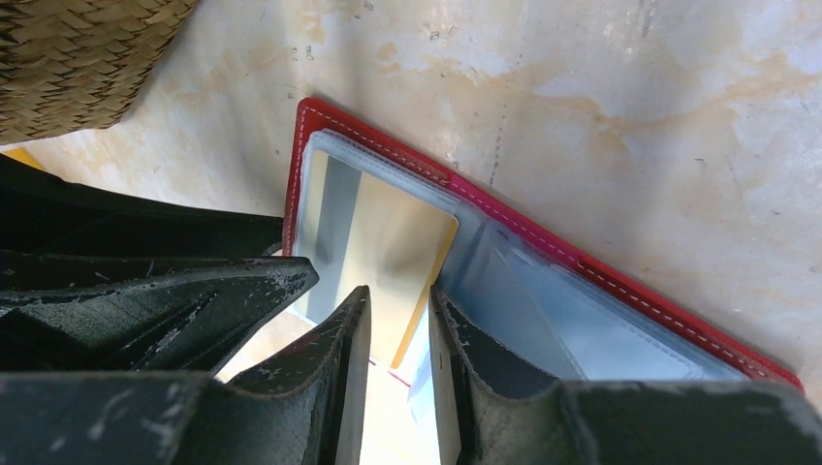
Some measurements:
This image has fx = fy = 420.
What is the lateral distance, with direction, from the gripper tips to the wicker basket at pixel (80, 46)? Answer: left 0.105 meters
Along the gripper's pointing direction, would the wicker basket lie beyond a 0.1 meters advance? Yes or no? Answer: no
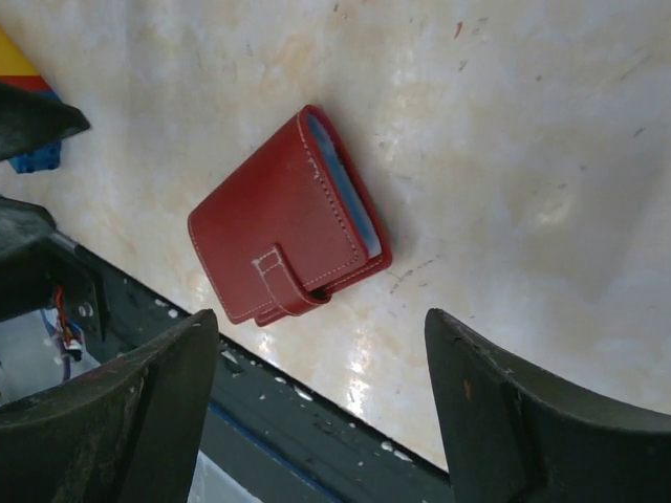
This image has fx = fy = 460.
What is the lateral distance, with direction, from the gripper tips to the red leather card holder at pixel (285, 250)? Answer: left 0.018 meters
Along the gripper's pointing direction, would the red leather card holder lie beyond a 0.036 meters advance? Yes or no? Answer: yes
